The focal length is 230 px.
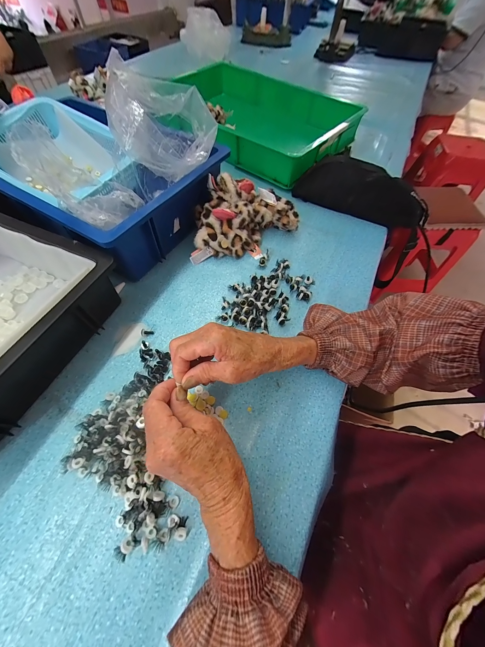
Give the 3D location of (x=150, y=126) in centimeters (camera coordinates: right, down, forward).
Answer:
(-12.7, -27.2, 31.7)

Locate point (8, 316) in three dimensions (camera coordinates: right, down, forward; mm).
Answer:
(-359, -11, 354)

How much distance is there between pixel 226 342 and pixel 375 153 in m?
0.813

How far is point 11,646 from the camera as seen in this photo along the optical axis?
20.2 centimetres

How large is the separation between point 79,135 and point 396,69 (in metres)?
1.537

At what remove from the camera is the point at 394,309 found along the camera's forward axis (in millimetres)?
313

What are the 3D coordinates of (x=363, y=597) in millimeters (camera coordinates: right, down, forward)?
(172, 388, 326)

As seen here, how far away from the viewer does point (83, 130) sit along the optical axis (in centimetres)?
47.9

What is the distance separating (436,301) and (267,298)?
225 millimetres

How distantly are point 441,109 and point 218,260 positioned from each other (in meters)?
2.285

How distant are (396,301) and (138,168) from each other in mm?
431

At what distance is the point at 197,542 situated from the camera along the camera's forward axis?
241mm

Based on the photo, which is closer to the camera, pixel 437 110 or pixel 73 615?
pixel 73 615

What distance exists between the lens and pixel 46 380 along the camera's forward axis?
0.314 m

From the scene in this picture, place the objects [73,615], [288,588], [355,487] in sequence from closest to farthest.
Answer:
[288,588] → [73,615] → [355,487]

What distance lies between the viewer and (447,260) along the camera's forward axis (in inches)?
43.52

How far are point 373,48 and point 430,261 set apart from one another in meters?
1.301

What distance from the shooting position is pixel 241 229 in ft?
1.404

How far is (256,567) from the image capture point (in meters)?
0.187

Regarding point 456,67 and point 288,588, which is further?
point 456,67

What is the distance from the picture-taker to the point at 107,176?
0.410 metres

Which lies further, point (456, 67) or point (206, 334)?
point (456, 67)

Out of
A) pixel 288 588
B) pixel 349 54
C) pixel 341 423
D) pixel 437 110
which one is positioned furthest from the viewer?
pixel 437 110
